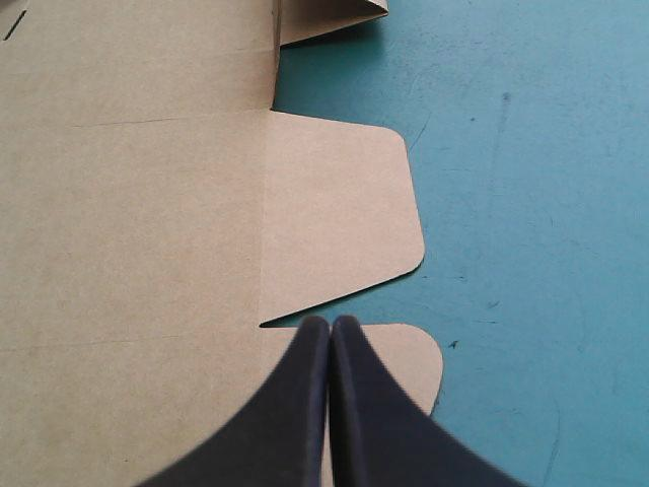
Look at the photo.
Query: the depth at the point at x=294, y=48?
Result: Roughly 45.2 centimeters from the viewpoint.
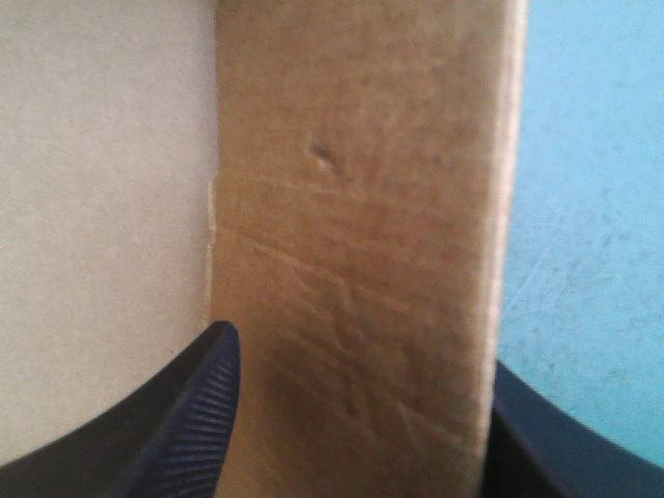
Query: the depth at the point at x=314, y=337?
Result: Roughly 11.6 centimeters from the viewpoint.
